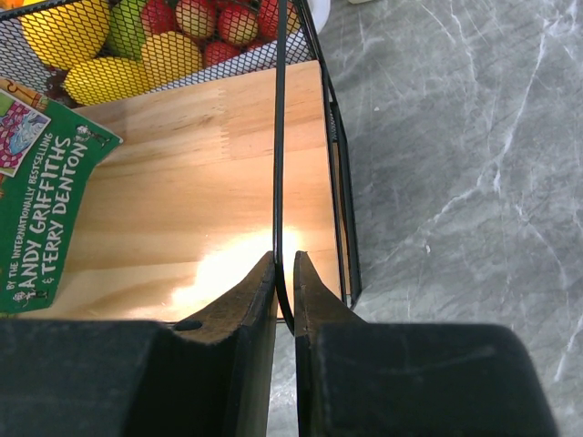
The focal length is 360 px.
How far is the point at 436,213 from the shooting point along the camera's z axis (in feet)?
1.151

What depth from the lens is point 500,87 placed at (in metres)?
0.351

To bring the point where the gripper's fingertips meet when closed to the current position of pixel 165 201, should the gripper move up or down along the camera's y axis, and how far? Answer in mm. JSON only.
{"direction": "up", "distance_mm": 28}

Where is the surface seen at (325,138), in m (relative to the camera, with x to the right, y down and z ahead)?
(0.016, -0.045, 0.208)

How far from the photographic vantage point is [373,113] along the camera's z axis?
0.375 m

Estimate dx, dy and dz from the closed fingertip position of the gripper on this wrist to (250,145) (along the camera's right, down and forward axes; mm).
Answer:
(-24, -62, 69)

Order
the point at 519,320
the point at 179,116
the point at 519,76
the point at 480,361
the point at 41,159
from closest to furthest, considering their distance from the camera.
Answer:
the point at 480,361, the point at 41,159, the point at 179,116, the point at 519,320, the point at 519,76

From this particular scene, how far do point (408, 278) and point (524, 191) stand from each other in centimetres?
13.6

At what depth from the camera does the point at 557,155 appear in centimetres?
33.4

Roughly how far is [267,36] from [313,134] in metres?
0.180

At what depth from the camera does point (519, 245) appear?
1.091ft

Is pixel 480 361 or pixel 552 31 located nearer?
pixel 480 361

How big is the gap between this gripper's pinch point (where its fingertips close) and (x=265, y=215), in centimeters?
6.6

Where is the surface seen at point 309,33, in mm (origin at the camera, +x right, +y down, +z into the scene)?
(6, -99, 191)

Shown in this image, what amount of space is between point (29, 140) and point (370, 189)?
0.281 m

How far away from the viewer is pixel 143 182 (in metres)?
0.231

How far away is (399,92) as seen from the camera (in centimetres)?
37.1

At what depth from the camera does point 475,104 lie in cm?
35.4

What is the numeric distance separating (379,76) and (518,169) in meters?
0.167

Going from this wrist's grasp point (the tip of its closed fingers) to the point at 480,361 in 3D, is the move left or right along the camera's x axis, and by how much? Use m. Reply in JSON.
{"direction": "right", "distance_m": 0.021}

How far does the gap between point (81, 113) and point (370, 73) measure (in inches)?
10.86

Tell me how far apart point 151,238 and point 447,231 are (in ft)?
0.877

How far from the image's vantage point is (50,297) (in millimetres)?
236

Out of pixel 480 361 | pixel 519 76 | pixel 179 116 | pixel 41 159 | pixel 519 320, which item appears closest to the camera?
pixel 480 361

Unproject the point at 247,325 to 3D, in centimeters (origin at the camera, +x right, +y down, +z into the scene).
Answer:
(-1.1, 2.2, 7.4)

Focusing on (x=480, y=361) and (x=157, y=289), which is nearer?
(x=480, y=361)
